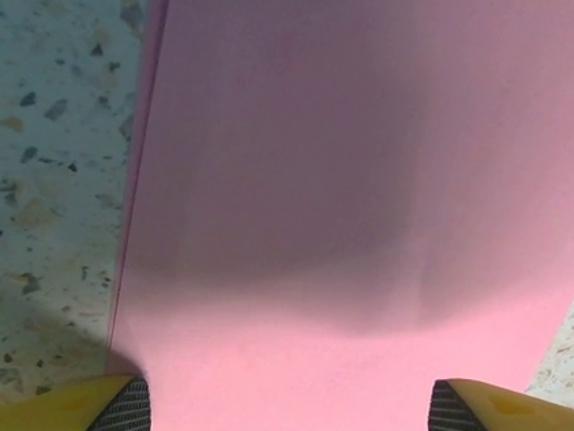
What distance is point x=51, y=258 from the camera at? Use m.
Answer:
It's roughly 0.075 meters from the lens.
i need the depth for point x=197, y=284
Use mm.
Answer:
That's 85 millimeters.
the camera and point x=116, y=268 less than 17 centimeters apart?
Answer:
yes
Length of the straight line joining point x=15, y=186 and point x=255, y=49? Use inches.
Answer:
Best guess: 1.4 inches.
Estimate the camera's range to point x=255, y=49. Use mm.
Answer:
About 69 millimeters.
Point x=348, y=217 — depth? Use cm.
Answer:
Depth: 8.8 centimeters.
